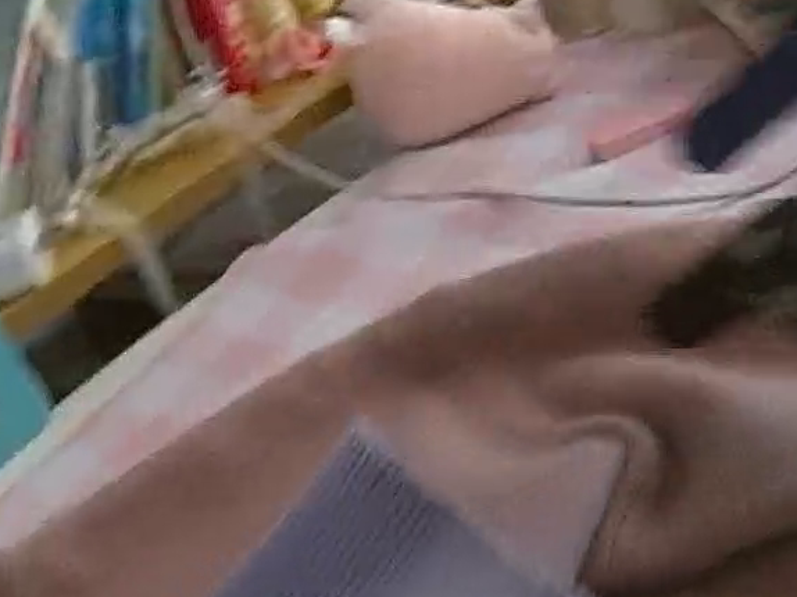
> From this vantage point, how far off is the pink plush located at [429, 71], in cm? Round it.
~50 cm
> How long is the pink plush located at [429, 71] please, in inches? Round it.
~4 in
